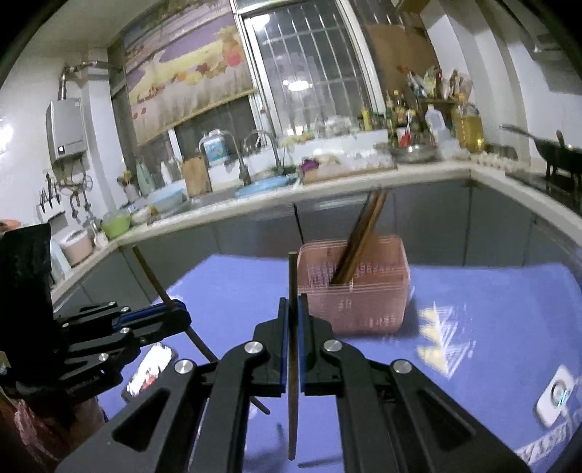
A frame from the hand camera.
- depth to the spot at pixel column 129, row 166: 142.6 centimeters
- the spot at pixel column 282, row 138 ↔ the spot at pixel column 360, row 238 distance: 115.6 centimeters
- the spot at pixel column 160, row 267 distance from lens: 107.9 centimeters
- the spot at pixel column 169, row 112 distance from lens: 120.6 centimeters
